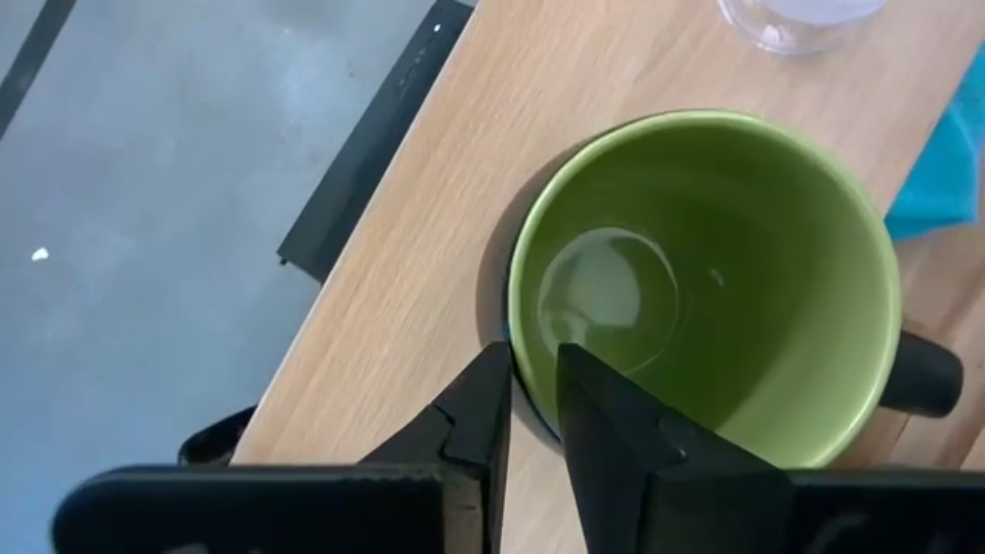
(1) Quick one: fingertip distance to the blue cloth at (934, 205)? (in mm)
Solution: 365 millimeters
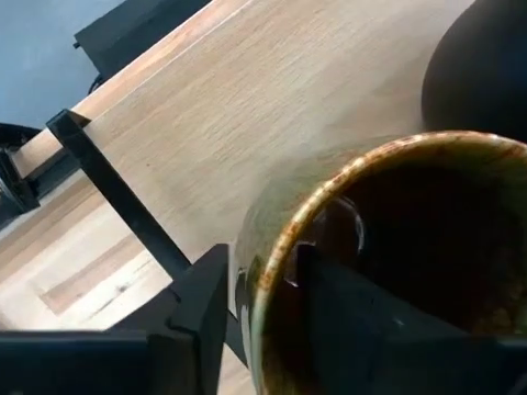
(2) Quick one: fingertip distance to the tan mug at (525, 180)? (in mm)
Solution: 81 millimeters
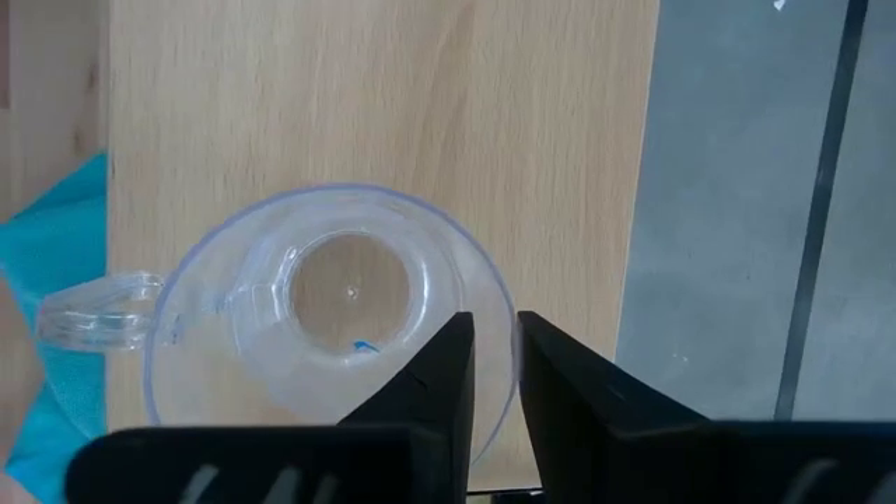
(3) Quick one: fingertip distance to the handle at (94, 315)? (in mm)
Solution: 132 millimeters
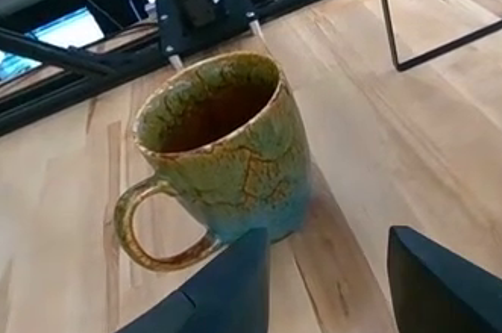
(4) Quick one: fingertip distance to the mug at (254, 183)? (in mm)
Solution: 189 millimeters
